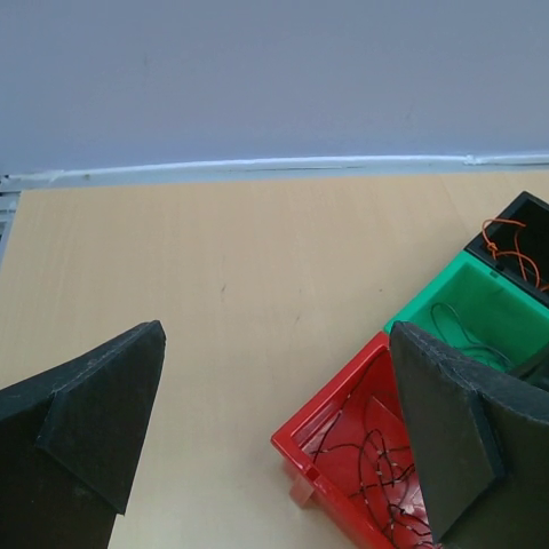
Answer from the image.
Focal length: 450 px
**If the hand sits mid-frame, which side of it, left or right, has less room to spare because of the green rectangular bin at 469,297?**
right

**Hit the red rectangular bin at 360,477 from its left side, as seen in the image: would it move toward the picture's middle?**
no

